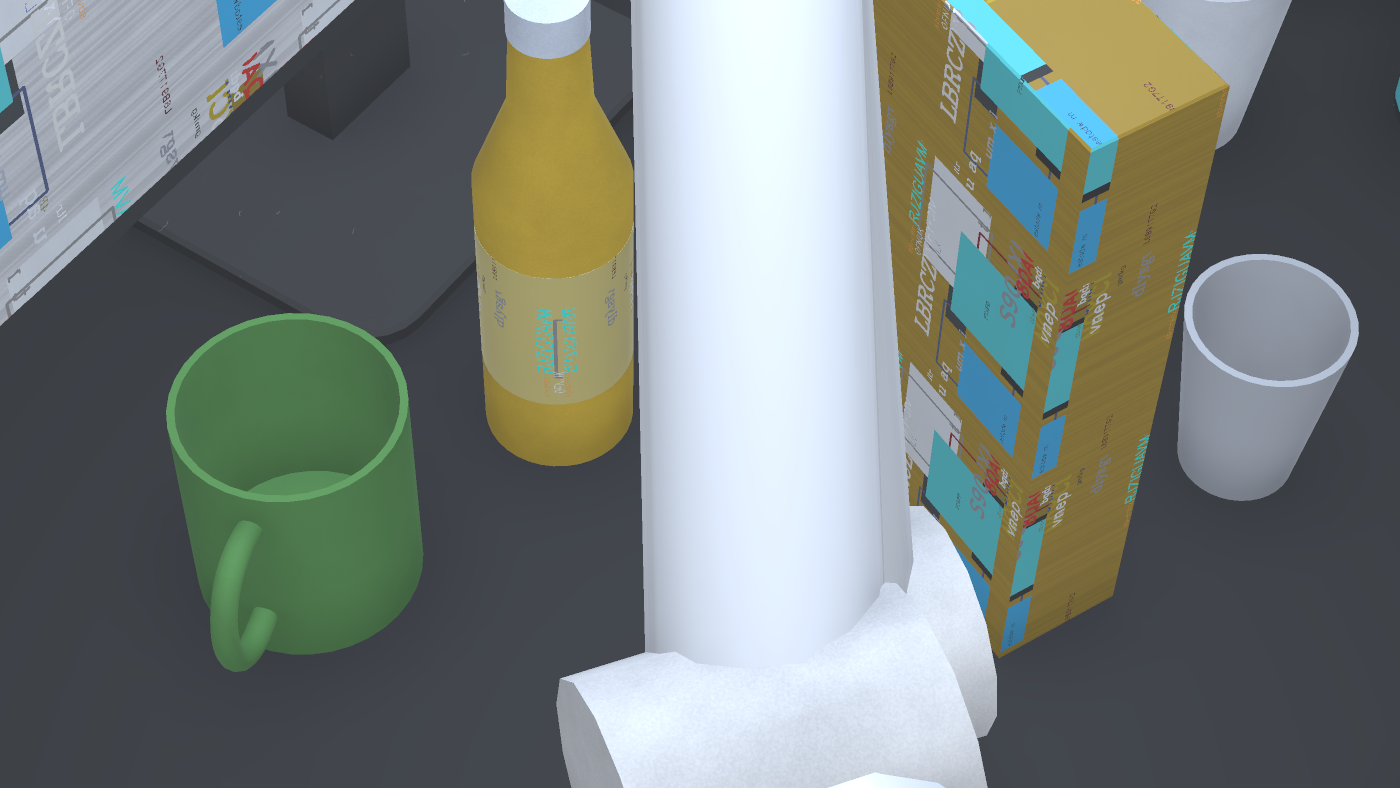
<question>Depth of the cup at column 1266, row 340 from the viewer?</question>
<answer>~1.152m</answer>
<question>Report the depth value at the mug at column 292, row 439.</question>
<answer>~1.135m</answer>
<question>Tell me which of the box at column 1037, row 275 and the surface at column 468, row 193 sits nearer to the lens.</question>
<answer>the box at column 1037, row 275</answer>
